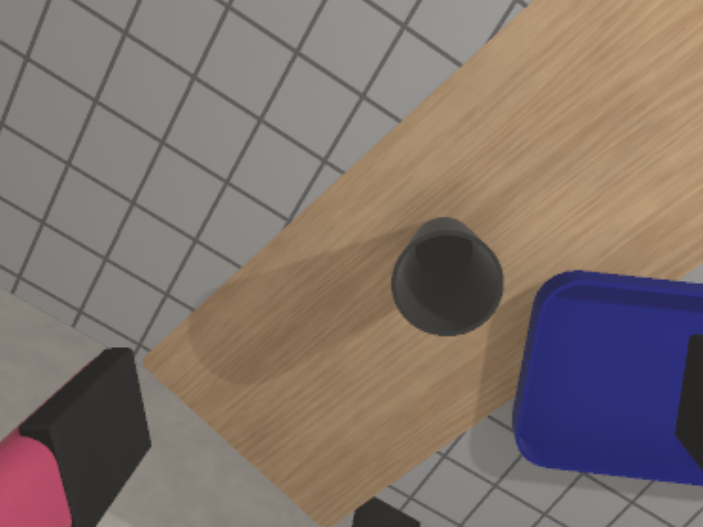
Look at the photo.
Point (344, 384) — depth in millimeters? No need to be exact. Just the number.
459
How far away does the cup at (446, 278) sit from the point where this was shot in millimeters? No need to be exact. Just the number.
414
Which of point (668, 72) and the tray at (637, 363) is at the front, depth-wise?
point (668, 72)
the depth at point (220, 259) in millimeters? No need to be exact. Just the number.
441
